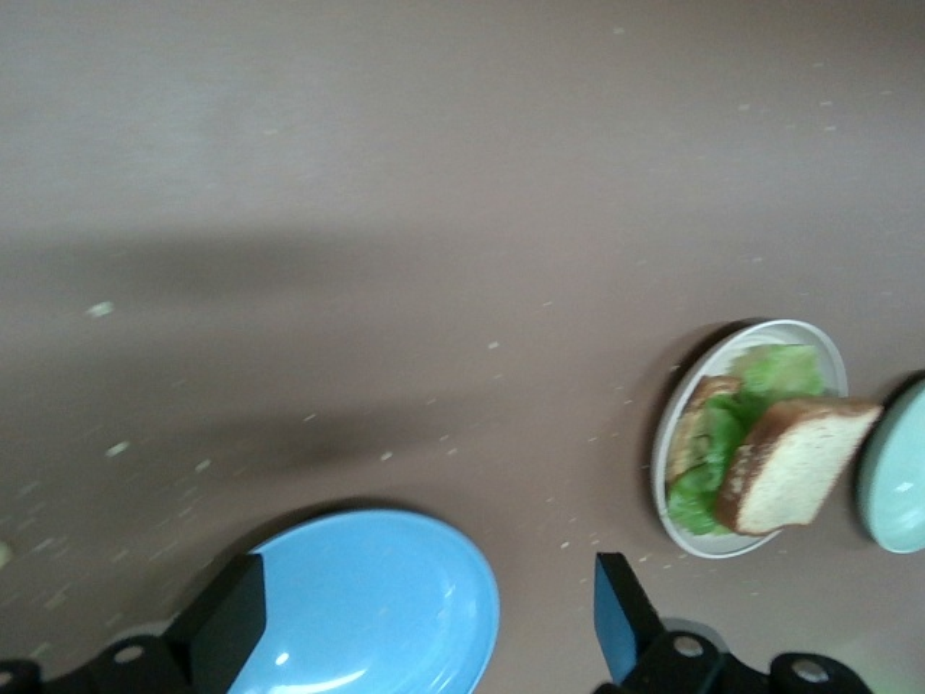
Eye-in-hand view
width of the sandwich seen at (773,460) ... 11.7cm.
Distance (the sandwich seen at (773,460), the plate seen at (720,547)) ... 13.2cm.
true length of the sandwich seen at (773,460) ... 16.7cm.
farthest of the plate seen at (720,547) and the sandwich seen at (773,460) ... The plate.
